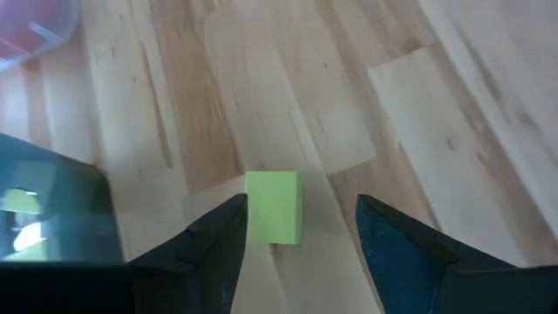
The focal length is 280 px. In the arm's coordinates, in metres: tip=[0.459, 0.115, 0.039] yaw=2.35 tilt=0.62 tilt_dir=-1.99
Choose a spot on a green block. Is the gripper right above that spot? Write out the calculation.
Green block: pixel (274, 187)
Where the gripper would land: (322, 213)
Gap right in the picture ≈ -0.022 m
Gap up in the picture ≈ 0.013 m
Picture right, in the arm's axes = (cos(yaw), sin(yaw)) = (cos(2.35), sin(2.35)) = (-0.703, 0.711)
Picture up, in the arm's axes = (-sin(yaw), cos(yaw)) = (-0.711, -0.703)
Move = gap right × picture right + gap up × picture up = -0.022 × (-0.703, 0.711) + 0.013 × (-0.711, -0.703) = (0.006, -0.025) m
Target = tip + move = (0.459, 0.115) + (0.006, -0.025) = (0.465, 0.090) m
Distance to move = √(0.006² + (-0.025)²) = 0.026 m
Lined up (within 0.02 m)? 0.026 ≥ 0.02, so no
